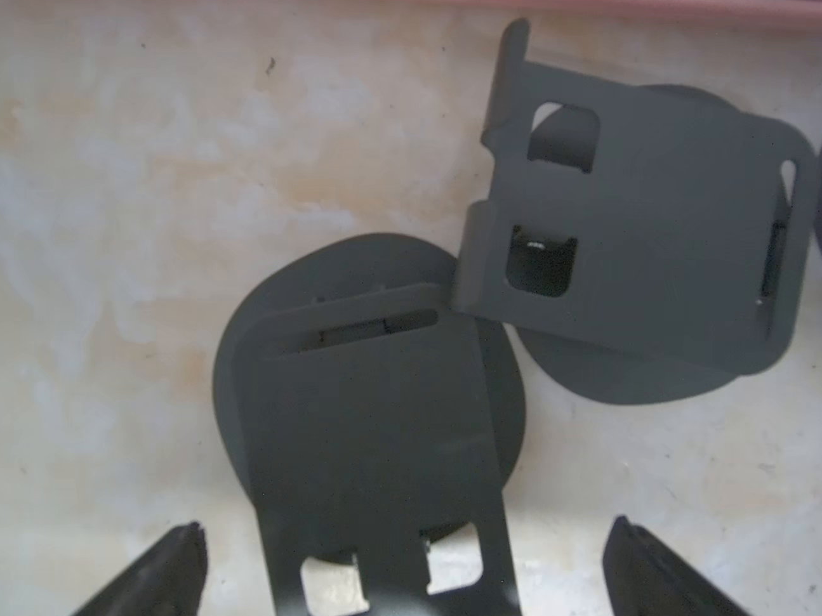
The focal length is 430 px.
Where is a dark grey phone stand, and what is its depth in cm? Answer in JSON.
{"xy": [635, 245], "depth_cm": 10.1}
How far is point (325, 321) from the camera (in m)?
0.100
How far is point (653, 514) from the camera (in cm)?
11.9
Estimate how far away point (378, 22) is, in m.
0.116
